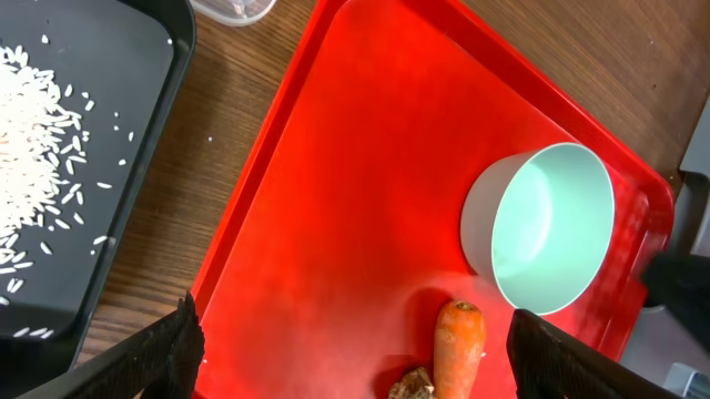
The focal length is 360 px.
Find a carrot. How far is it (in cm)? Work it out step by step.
Pixel: (459, 333)
Endpoints: (434, 349), (482, 349)
Apparent size = 482 - 434 = 48 px
Real size ~ 3.2 cm
Depth = focal length * real size / apparent size = 360 * 3.2 / 48 = 24.0 cm
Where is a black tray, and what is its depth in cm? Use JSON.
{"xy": [109, 54], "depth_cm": 16.6}
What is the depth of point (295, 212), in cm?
21.5
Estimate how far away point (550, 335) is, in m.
0.076
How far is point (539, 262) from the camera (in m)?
0.298
